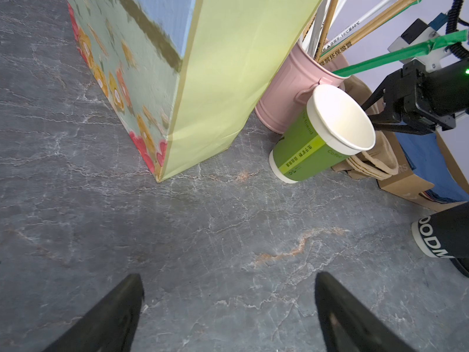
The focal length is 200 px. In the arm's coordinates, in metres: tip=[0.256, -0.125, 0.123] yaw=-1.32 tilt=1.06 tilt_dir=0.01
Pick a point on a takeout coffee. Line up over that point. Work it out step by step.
Takeout coffee: pixel (457, 235)
Spot straight below the gripper: (175, 295)
Offset right in the picture ≈ 0.410 m
Offset up in the picture ≈ 0.074 m
Picture right, in the arm's axes = (cos(yaw), sin(yaw)) = (cos(-1.32), sin(-1.32)) = (0.248, -0.969)
Picture up, in the arm's axes = (-sin(yaw), cos(yaw)) = (0.969, 0.248)
Move = offset right × picture right + offset up × picture up = 0.410 × (0.248, -0.969) + 0.074 × (0.969, 0.248) = (0.173, -0.379) m
Target = tip + move = (0.256, -0.125) + (0.173, -0.379) = (0.429, -0.504) m
Distance to move = √(0.173² + (-0.379)²) = 0.417 m
Already lined up (within 0.02 m)? 0.417 ≥ 0.02, so no
